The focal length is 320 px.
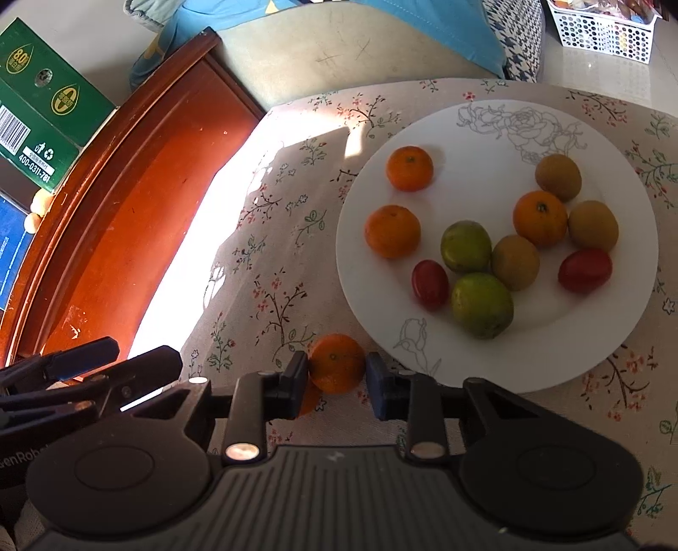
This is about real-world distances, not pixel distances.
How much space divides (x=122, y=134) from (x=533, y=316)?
0.389m

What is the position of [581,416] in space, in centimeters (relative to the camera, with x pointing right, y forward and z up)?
(11.8, 10.6, -6.3)

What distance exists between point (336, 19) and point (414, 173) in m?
0.193

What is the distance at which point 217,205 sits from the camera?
1.129ft

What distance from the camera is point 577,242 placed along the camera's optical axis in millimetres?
124

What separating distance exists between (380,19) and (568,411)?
320mm

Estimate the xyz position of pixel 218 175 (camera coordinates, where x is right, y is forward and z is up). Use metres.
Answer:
(-0.150, 0.370, 0.141)

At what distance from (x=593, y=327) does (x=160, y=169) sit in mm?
416

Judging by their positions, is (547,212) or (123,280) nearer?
(547,212)

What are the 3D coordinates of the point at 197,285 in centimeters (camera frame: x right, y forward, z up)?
(-13.8, 29.7, 0.0)

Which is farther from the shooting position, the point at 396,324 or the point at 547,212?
the point at 396,324

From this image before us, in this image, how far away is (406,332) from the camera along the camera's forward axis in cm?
16.0

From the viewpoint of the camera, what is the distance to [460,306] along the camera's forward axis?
0.137 meters

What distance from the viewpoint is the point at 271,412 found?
0.306 feet

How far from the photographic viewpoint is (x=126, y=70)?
45.9cm

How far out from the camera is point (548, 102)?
0.570 ft

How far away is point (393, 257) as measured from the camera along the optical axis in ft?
0.597

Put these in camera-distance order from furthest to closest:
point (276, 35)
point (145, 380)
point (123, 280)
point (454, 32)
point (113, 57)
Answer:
1. point (113, 57)
2. point (123, 280)
3. point (276, 35)
4. point (454, 32)
5. point (145, 380)

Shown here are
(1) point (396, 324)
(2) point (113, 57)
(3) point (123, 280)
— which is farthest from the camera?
(2) point (113, 57)

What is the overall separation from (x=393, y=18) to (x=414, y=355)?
271mm

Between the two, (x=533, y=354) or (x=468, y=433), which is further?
(x=533, y=354)

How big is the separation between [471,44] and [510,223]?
175 millimetres

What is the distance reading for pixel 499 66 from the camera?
0.218 metres
